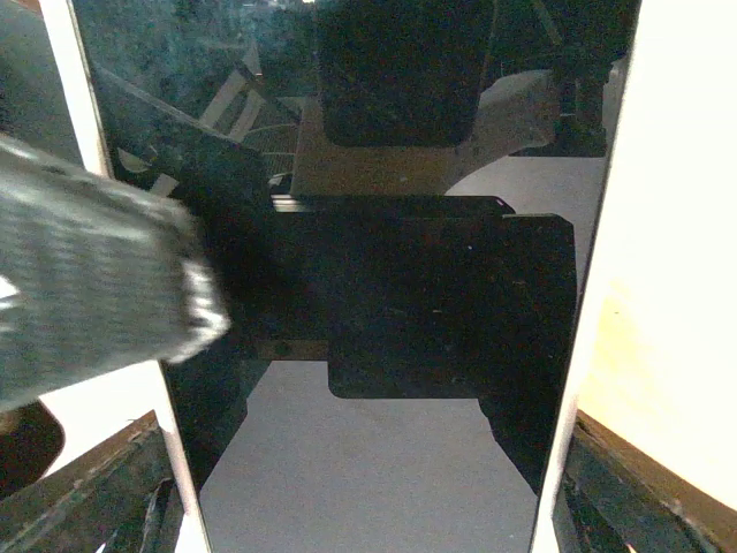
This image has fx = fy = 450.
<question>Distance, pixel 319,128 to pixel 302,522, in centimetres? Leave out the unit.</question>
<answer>8.8</answer>
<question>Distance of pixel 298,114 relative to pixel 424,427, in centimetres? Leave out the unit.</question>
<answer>6.3</answer>
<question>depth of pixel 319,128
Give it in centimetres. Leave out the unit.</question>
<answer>6.8</answer>
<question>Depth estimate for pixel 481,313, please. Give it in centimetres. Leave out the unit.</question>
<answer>7.9</answer>
